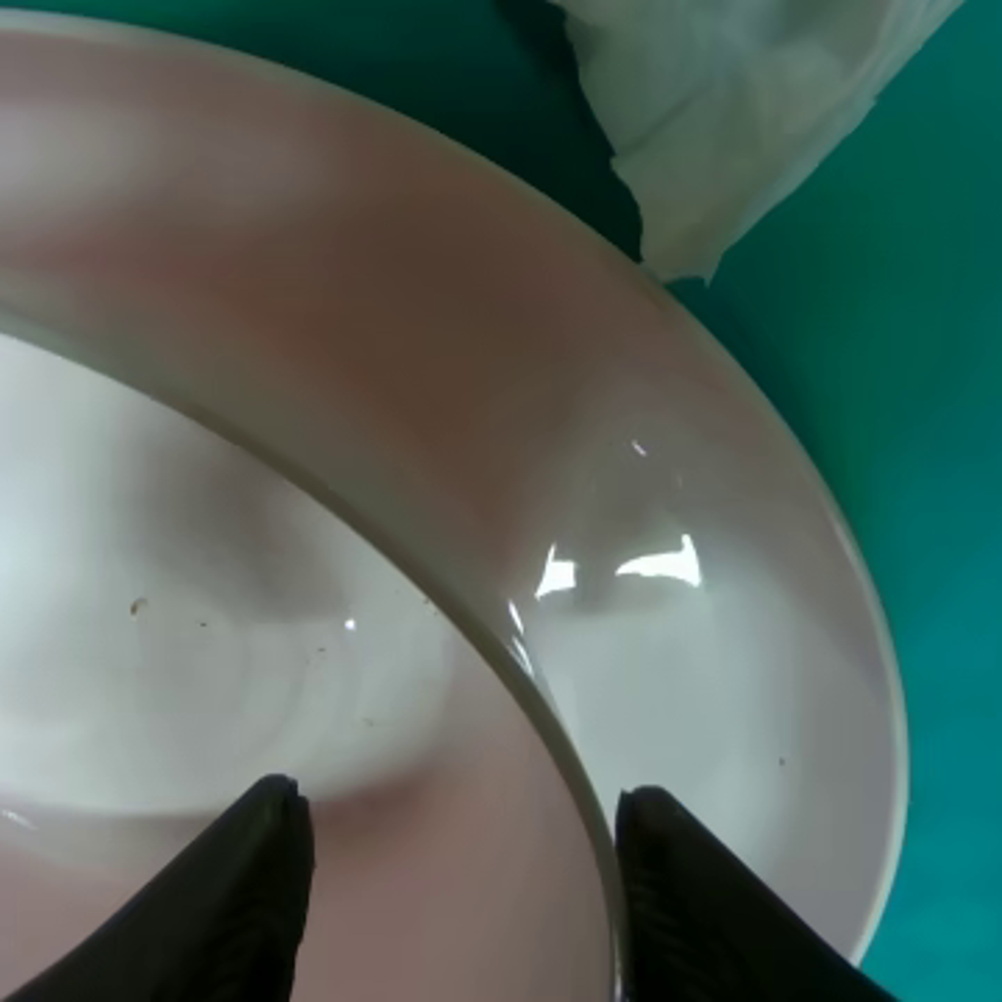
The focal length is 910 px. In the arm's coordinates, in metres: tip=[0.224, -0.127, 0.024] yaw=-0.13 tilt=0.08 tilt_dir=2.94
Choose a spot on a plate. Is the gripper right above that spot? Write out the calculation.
Plate: at (285, 260)
Where the gripper would land: (471, 691)
Gap right in the image ≈ -0.020 m
Gap up in the image ≈ 0.054 m
Image right, in the arm's axes = (cos(yaw), sin(yaw)) = (cos(-0.13), sin(-0.13)) = (0.992, -0.130)
Image up, in the arm's axes = (-sin(yaw), cos(yaw)) = (0.130, 0.992)
Move = gap right × image right + gap up × image up = -0.020 × (0.992, -0.130) + 0.054 × (0.130, 0.992) = (-0.013, 0.056) m
Target = tip + move = (0.224, -0.127) + (-0.013, 0.056) = (0.211, -0.071) m
Distance to move = √((-0.013)² + 0.056²) = 0.057 m
Lined up (within 0.02 m)? 0.057 ≥ 0.02, so no
